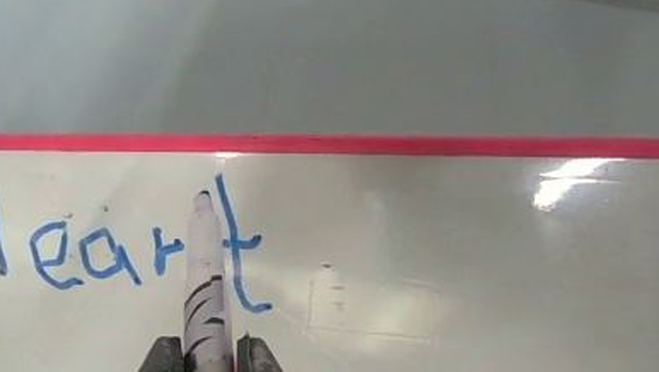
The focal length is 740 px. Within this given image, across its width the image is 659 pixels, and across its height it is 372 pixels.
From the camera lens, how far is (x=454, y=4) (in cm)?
60.2

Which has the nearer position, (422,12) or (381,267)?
(381,267)

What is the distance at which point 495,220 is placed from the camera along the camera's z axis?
0.865 ft

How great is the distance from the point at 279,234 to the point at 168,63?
35.4 cm

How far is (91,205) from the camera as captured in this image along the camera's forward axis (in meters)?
0.27

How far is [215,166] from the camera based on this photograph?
26.6cm

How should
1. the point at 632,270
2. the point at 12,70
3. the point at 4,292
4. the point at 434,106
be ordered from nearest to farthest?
the point at 632,270, the point at 4,292, the point at 434,106, the point at 12,70

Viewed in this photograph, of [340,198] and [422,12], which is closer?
[340,198]

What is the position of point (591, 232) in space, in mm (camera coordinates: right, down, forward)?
(87, 17, 263)

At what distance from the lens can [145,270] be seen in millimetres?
279

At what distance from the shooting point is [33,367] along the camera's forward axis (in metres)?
0.30

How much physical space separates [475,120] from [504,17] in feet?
0.32

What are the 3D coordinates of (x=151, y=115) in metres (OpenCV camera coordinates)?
(-0.138, -0.055, 0.560)

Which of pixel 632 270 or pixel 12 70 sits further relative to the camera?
pixel 12 70

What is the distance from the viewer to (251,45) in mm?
592

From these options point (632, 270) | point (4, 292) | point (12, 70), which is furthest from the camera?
point (12, 70)

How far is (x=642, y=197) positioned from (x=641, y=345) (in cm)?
5.4

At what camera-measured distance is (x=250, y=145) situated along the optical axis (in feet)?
0.86

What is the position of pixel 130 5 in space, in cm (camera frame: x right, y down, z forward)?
(-17.0, -15.2, 62.2)

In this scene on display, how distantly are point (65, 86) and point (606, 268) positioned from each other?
453 millimetres

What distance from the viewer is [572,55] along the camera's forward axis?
1.867 ft

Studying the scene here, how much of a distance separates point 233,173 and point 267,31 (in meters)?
0.35

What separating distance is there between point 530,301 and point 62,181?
0.583ft
